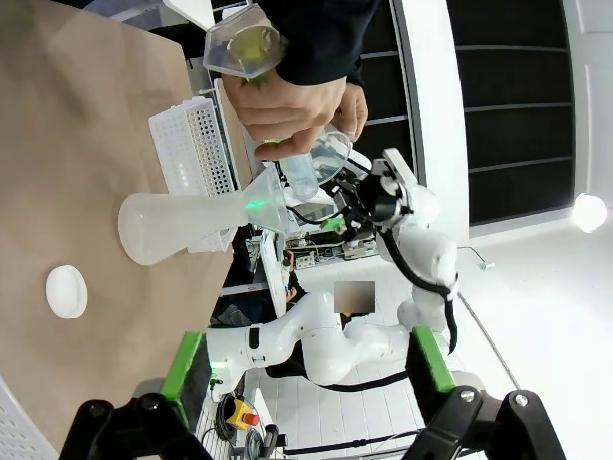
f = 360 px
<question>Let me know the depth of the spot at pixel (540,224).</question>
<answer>It's roughly 476.2 centimetres from the lens.</answer>
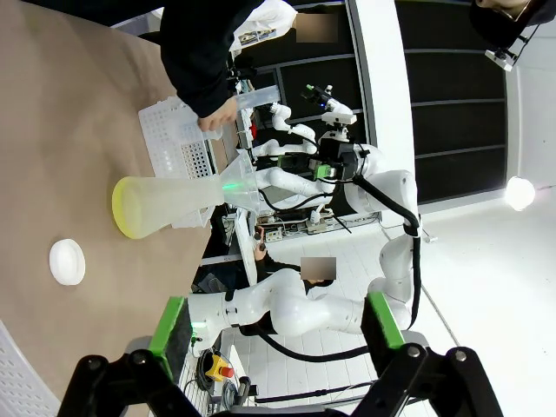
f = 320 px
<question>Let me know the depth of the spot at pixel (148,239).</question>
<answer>It's roughly 54.7 centimetres from the lens.</answer>
